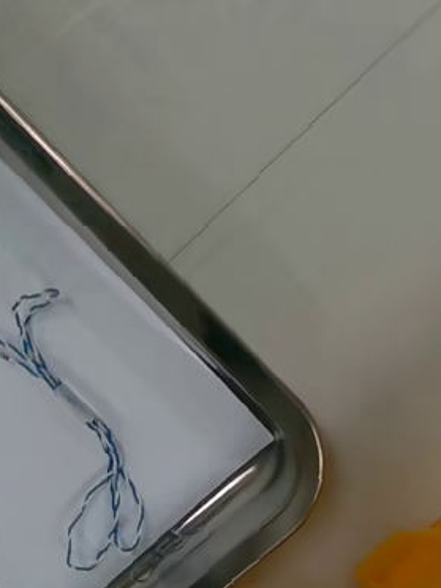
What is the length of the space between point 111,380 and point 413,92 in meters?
0.168

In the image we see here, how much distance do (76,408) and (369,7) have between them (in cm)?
20.0

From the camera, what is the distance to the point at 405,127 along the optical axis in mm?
245

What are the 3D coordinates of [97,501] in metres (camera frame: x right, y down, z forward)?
(-0.055, 0.093, 0.274)

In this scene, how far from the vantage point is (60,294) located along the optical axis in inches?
10.39

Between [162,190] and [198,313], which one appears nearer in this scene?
[198,313]

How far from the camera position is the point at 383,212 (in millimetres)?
250

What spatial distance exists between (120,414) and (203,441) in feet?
0.123

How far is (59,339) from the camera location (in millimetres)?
266

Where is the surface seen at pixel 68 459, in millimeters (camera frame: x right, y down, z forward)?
(-67, 73, 273)

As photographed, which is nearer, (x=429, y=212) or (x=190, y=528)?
(x=429, y=212)

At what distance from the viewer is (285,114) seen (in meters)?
0.249

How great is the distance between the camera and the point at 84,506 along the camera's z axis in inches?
10.83

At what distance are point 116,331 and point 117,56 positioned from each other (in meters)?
0.111

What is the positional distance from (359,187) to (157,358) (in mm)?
108

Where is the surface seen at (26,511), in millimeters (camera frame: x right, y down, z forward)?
(-89, 99, 279)

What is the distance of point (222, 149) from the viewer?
253 millimetres

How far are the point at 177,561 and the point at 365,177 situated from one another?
179mm

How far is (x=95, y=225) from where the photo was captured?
0.228 m

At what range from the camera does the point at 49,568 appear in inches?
11.08
